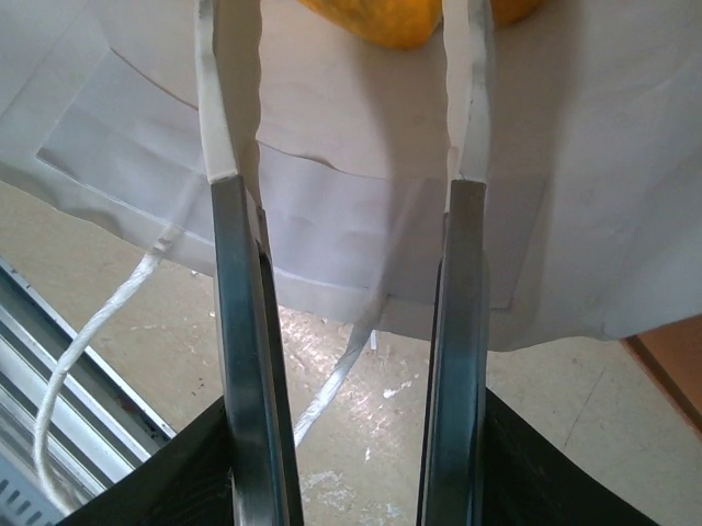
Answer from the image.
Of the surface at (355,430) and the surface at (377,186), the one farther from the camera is the surface at (355,430).
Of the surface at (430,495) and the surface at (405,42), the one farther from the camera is the surface at (405,42).
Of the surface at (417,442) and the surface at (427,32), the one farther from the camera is the surface at (417,442).
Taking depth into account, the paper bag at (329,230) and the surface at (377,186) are 3.4 centimetres apart.
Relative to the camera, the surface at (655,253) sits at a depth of 20.8 centimetres.
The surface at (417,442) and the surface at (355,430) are 3.8 centimetres apart.
